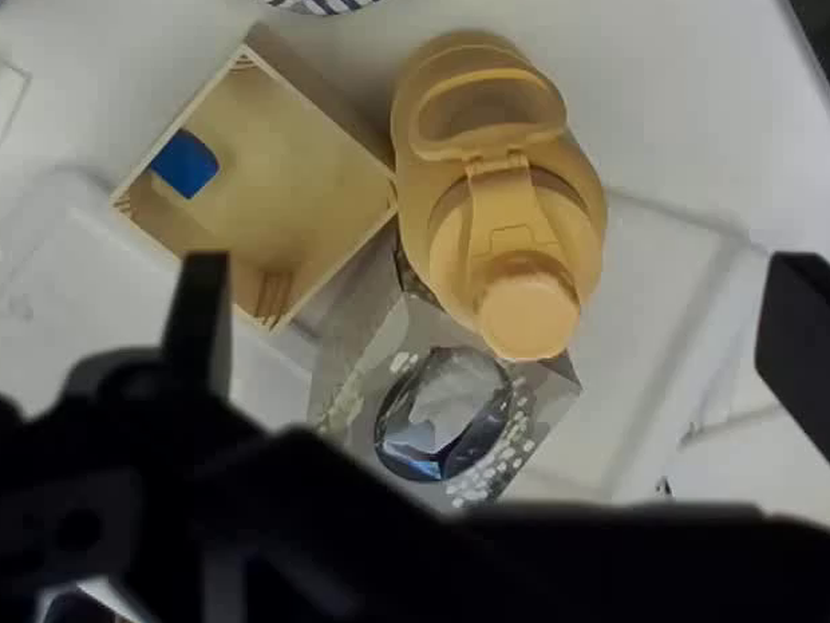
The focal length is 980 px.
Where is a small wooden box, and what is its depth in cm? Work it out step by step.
Position in the image: (297, 200)
Edges: (182, 110), (351, 257)
Size in the image = sqrt((351 - 182)**2 + (257 - 110)**2) = 224 px
Physical size ~ 14.1 cm
Distance = focal length * physical size / size in the image = 980 * 14.1 / 224 = 61.7 cm
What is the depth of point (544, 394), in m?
0.52
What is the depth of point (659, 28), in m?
0.59
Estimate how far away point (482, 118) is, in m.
0.41
